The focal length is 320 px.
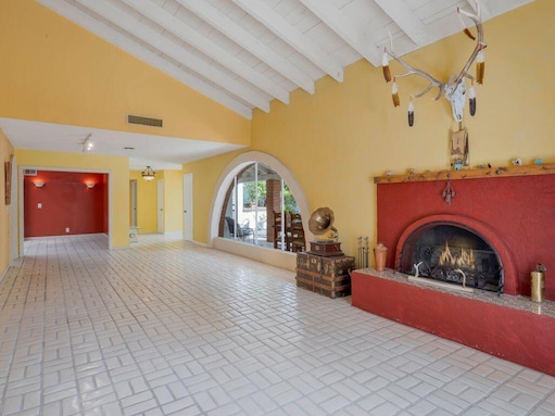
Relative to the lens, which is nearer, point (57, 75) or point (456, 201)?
point (456, 201)

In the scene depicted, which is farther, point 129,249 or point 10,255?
point 129,249

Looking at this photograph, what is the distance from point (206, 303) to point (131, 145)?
160 inches

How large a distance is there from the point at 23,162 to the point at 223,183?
4.63m

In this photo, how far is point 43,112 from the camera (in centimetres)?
446

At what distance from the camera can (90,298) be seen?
13.4 feet

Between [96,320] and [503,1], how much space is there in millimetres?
5134

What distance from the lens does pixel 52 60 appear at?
15.0 feet

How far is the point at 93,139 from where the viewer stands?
5.80 m

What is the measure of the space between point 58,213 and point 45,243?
5.53 feet

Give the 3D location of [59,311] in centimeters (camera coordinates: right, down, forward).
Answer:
(-258, 122, 356)

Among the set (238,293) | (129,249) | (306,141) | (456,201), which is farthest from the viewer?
(129,249)

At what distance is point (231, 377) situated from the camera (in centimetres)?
232

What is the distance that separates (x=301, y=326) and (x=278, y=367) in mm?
869

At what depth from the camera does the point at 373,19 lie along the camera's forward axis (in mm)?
3924

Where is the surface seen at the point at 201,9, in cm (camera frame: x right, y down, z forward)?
(-96, -248, 401)

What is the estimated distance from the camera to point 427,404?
210 cm

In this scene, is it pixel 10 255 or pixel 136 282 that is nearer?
pixel 136 282

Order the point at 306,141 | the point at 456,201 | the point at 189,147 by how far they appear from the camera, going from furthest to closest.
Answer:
the point at 189,147 → the point at 306,141 → the point at 456,201

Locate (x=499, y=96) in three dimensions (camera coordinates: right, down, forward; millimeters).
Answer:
(2114, -1072, 3319)

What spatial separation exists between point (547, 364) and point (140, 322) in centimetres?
355

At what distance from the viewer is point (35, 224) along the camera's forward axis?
398 inches

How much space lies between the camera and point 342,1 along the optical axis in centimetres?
377
